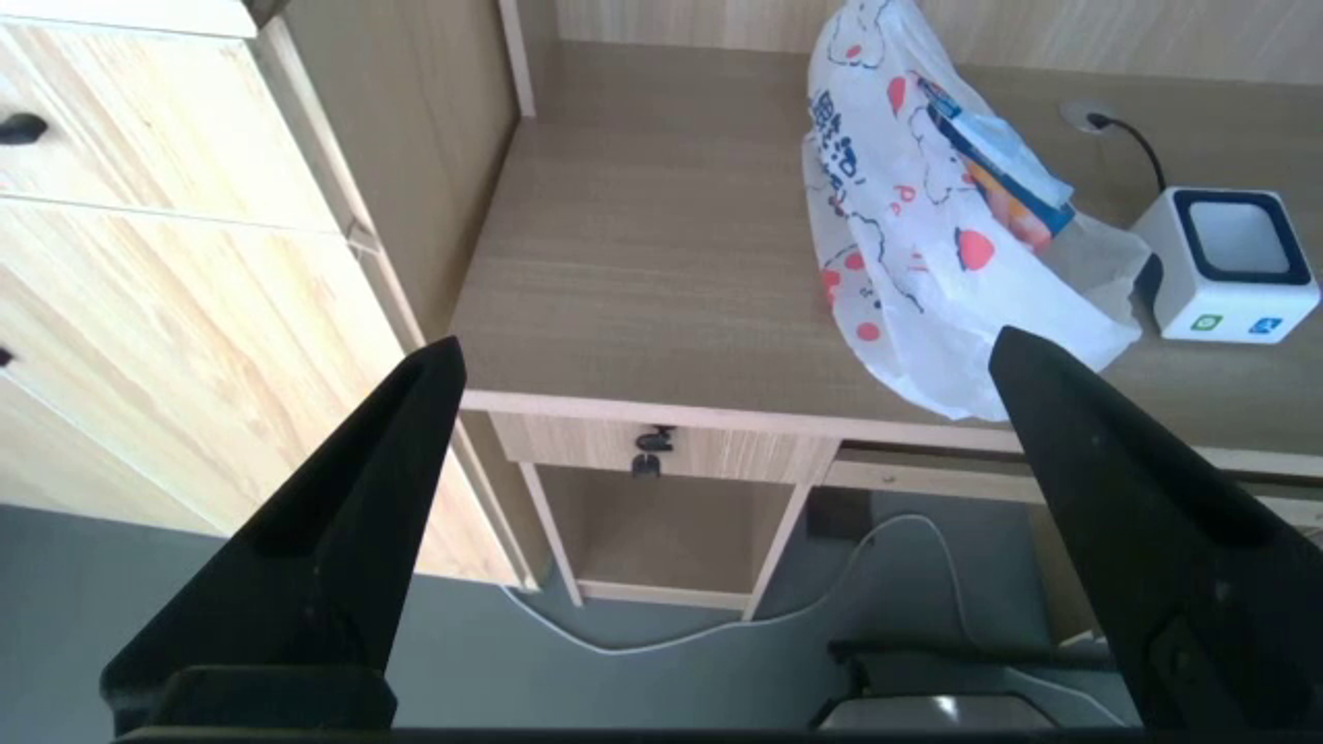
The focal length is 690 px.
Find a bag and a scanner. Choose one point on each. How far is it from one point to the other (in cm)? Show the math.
Bag: at (900, 246), depth ≈ 49.1 cm
Scanner: at (1235, 261), depth ≈ 52.0 cm
Difference across the image ≈ 26.8 cm
Depth difference = 52.0 − 49.1 = 2.9 cm
Straight-line distance = √(difference across the image² + depth difference²) = √(26.8² + 2.9²) = 27.0 cm
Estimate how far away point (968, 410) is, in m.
0.465
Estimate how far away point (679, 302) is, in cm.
55.3
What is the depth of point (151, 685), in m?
0.067
